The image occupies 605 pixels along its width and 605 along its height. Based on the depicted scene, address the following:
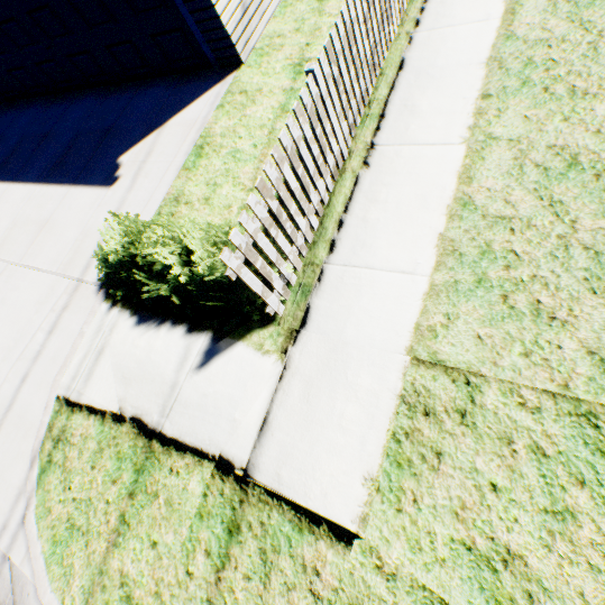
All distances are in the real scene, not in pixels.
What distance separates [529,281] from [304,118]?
273cm

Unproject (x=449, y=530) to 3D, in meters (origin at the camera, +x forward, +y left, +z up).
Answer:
(2.65, -1.10, -1.70)

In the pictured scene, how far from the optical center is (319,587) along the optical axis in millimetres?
2800

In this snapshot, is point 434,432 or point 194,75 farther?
point 194,75

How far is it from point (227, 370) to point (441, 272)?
249 centimetres

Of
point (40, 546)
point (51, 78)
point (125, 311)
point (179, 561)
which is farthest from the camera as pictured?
point (51, 78)

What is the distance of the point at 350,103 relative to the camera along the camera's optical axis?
15.3 feet

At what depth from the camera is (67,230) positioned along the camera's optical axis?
6.71 m

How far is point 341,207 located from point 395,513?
10.7 ft

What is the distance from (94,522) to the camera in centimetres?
378

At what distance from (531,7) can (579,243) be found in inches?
145

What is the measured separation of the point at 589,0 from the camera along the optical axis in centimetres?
436

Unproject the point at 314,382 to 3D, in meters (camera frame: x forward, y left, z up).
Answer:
(3.55, -0.13, -0.79)

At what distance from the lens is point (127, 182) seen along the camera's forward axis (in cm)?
668

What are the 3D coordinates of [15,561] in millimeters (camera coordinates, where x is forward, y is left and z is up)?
(4025, 3188, -2881)

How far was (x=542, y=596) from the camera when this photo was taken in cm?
232

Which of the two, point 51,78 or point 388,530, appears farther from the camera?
point 51,78

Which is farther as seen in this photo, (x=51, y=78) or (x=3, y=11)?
(x=51, y=78)

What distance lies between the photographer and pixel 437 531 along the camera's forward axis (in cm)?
267

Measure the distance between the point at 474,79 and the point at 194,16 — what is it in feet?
16.6

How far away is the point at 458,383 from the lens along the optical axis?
3.06 metres

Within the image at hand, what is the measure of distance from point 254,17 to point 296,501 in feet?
27.0

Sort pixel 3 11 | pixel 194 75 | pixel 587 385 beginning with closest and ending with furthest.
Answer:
pixel 587 385, pixel 194 75, pixel 3 11
